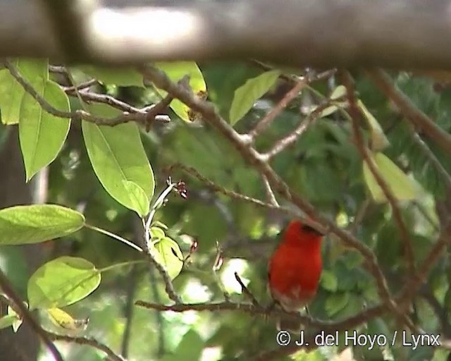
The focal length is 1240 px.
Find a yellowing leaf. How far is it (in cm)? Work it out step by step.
Location: (390, 178)
Opposite edges: (363, 163), (416, 196)
Size in the image = √((416 − 363)² + (196 − 163)²) = 62 px
Physical size ≈ 6.2 cm
Distance from the camera = focal length × physical size ÷ size in the image = 1240 × 6.2 ÷ 62 = 124.0 cm
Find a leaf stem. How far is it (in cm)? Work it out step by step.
Location: (114, 237)
Opposite edges: (84, 223), (142, 251)
Size in the image = √((142 − 84)² + (251 − 223)²) = 64 px
Physical size ≈ 6.6 cm
Distance from the camera = focal length × physical size ÷ size in the image = 1240 × 6.6 ÷ 64 = 127.9 cm
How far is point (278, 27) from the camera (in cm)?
68.3
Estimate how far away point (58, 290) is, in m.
1.287
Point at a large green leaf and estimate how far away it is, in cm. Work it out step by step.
Location: (120, 161)
Opposite edges: (91, 106), (144, 211)
Size in the image = √((144 − 91)² + (211 − 106)²) = 118 px
Physical size ≈ 11.4 cm
Distance from the camera = focal length × physical size ÷ size in the image = 1240 × 11.4 ÷ 118 = 119.8 cm
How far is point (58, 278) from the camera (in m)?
1.290
